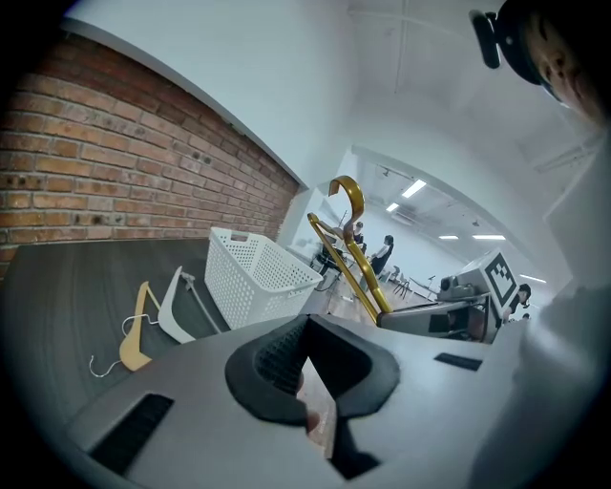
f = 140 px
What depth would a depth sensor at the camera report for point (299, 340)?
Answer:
0.09m
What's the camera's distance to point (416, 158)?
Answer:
1.26m
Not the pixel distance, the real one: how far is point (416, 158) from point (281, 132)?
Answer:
1.53m
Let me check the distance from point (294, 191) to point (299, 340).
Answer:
1.61m
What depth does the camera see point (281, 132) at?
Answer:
0.78m
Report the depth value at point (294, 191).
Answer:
1.56m
